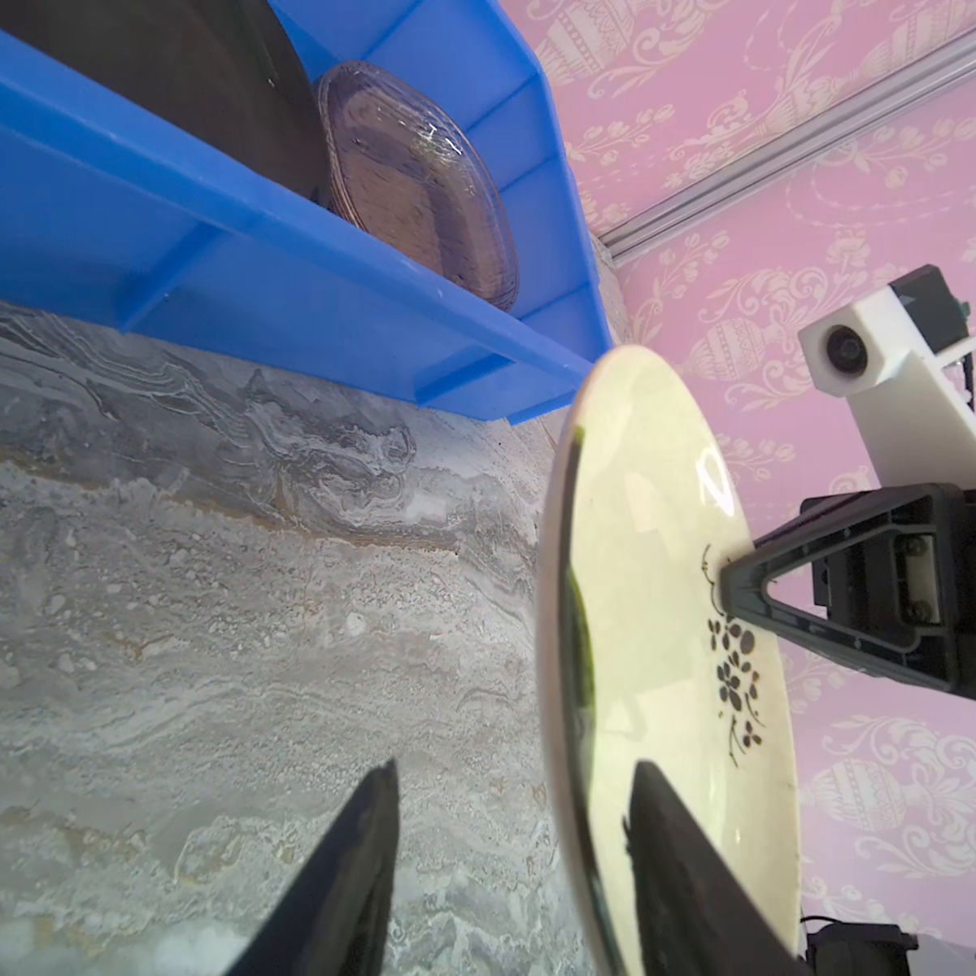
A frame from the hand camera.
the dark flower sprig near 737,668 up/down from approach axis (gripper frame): 6.2 cm down
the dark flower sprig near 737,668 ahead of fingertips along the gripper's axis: 8.9 cm
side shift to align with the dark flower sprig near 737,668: 8.3 cm right
